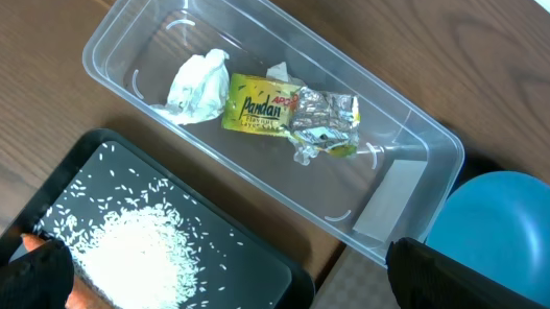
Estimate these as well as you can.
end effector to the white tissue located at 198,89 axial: 24.2 centimetres
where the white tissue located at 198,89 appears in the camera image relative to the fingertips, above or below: above
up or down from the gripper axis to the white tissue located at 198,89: down
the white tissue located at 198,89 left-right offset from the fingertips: 2.8 centimetres to the left
